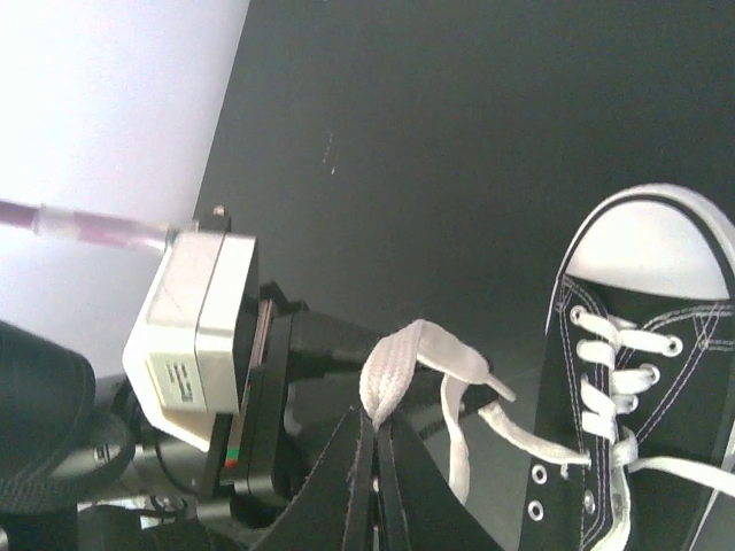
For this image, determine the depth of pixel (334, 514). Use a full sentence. The estimated depth of pixel (334, 514) from the camera is 5.8 cm.
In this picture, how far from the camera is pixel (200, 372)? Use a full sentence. Measured from the camera, pixel (200, 372) is 12.3 cm away.
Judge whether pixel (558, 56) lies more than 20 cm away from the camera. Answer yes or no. yes
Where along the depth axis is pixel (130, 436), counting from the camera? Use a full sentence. From where the picture was taken, pixel (130, 436) is about 18.2 cm away.
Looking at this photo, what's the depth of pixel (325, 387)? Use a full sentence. From the viewpoint of this photo, pixel (325, 387) is 16.2 cm away.
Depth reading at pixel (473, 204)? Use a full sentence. Pixel (473, 204) is at a depth of 32.1 cm.
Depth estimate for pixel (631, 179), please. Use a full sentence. The z-distance from the camera to pixel (631, 179) is 25.4 cm.
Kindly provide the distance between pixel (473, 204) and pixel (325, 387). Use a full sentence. Measured in 3D, the distance from pixel (473, 204) to pixel (325, 387) is 20.6 cm.
